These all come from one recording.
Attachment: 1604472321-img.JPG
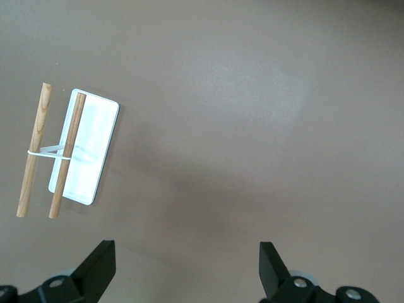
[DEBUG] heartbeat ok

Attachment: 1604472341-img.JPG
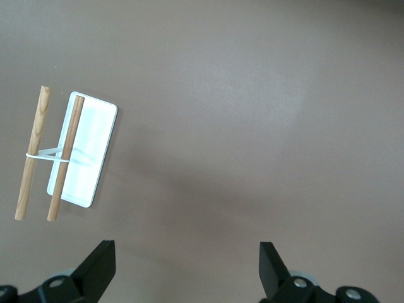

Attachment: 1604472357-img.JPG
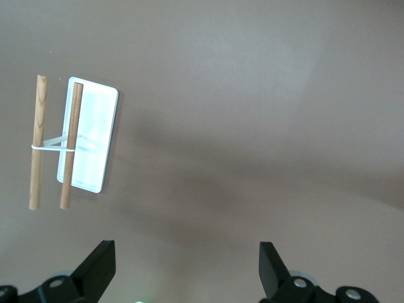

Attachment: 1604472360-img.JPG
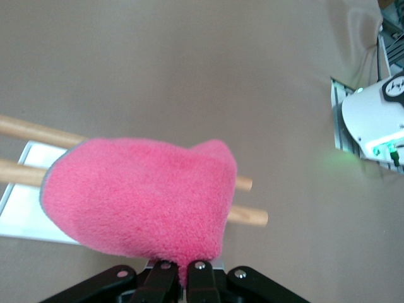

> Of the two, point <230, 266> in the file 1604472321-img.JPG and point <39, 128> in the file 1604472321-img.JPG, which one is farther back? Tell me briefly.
Looks like point <230, 266> in the file 1604472321-img.JPG.
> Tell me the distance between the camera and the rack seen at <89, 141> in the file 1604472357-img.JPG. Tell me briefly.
That's 53.7cm.
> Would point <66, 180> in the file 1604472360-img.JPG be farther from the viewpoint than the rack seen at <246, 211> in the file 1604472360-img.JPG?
no
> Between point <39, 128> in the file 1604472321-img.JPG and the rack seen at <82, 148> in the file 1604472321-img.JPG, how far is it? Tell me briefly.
13.8cm or so.
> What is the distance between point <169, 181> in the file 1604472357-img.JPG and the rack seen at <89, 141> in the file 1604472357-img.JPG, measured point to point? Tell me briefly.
It comes to 19.8cm.
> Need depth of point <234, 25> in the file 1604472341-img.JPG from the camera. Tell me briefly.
Looks like 48.2cm.
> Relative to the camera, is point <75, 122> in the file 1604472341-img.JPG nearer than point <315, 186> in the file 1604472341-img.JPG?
yes
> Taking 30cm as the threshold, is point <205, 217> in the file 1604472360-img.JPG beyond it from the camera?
no
